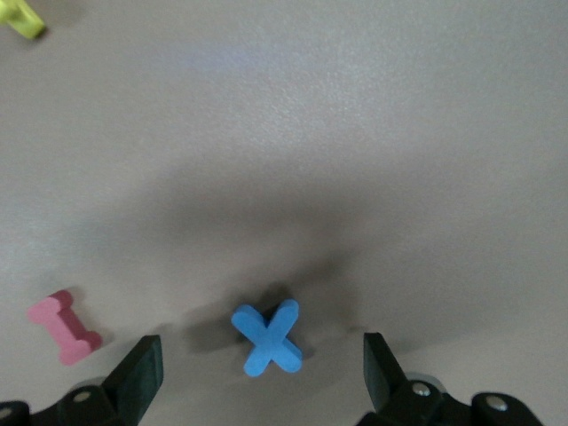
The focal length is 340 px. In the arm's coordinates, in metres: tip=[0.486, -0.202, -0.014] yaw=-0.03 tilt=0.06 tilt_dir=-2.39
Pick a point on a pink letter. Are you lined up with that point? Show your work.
Pink letter: at (63, 326)
Going straight down, the gripper lands at: (263, 339)
Error right in the image ≈ -0.086 m
Error up in the image ≈ 0.014 m
Image right, in the arm's axes = (cos(yaw), sin(yaw)) = (cos(-0.03), sin(-0.03)) = (1.000, -0.030)
Image up, in the arm's axes = (-sin(yaw), cos(yaw)) = (0.030, 1.000)
Move = error right × image right + error up × image up = -0.086 × (1.000, -0.030) + 0.014 × (0.030, 1.000) = (-0.086, 0.017) m
New position = tip + move = (0.486, -0.202) + (-0.086, 0.017) = (0.400, -0.185) m
Distance to move = √((-0.086)² + 0.017²) = 0.088 m
Lined up (within 0.02 m)? 0.088 ≥ 0.02, so no
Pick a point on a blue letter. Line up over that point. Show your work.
Blue letter: at (267, 337)
Going straight down, the gripper lands at: (263, 339)
Error right in the image ≈ 0.004 m
Error up in the image ≈ 0.009 m
Image right, in the arm's axes = (cos(yaw), sin(yaw)) = (cos(-0.03), sin(-0.03)) = (1.000, -0.030)
Image up, in the arm's axes = (-sin(yaw), cos(yaw)) = (0.030, 1.000)
Move = error right × image right + error up × image up = 0.004 × (1.000, -0.030) + 0.009 × (0.030, 1.000) = (0.004, 0.009) m
New position = tip + move = (0.486, -0.202) + (0.004, 0.009) = (0.490, -0.193) m
Distance to move = √(0.004² + 0.009²) = 0.010 m
Lined up already (within 0.02 m)? 0.010 < 0.02, so yes
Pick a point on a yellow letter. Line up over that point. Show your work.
Yellow letter: at (19, 18)
Going straight down, the gripper lands at: (263, 339)
Error right in the image ≈ -0.084 m
Error up in the image ≈ 0.138 m
Image right, in the arm's axes = (cos(yaw), sin(yaw)) = (cos(-0.03), sin(-0.03)) = (1.000, -0.030)
Image up, in the arm's axes = (-sin(yaw), cos(yaw)) = (0.030, 1.000)
Move = error right × image right + error up × image up = -0.084 × (1.000, -0.030) + 0.138 × (0.030, 1.000) = (-0.080, 0.141) m
New position = tip + move = (0.486, -0.202) + (-0.080, 0.141) = (0.406, -0.061) m
Distance to move = √((-0.080)² + 0.141²) = 0.162 m
Lined up already (within 0.02 m)? 0.162 ≥ 0.02, so no
